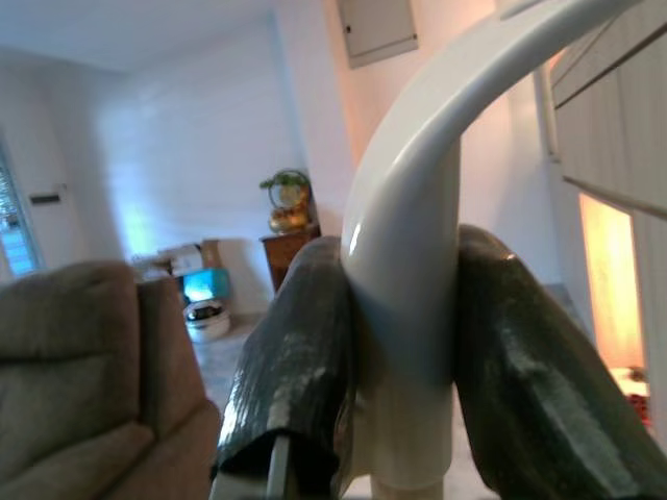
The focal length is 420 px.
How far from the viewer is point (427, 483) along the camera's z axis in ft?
0.310

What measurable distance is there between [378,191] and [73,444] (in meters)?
1.185

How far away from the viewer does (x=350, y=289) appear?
7.5 centimetres

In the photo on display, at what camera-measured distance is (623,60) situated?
93.9 centimetres

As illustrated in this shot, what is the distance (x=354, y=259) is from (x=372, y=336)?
0.049 feet

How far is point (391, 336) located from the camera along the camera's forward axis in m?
0.075

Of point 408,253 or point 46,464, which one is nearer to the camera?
point 408,253

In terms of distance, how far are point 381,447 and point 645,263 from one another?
115.2cm

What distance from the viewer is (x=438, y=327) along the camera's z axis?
0.247 feet

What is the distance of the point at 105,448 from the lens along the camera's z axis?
0.947 meters

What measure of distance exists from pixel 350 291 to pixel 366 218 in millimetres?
15

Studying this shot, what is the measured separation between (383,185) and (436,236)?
1.2 cm

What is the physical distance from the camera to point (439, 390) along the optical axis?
3.25 inches

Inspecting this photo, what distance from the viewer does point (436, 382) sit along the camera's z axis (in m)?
0.081

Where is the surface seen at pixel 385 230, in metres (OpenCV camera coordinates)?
(0.008, -0.002, 0.067)

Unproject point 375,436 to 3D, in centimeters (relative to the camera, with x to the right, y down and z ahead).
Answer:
(0.9, 4.1, 8.9)

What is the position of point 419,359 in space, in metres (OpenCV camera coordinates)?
(0.016, 0.022, 0.078)

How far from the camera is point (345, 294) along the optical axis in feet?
0.242
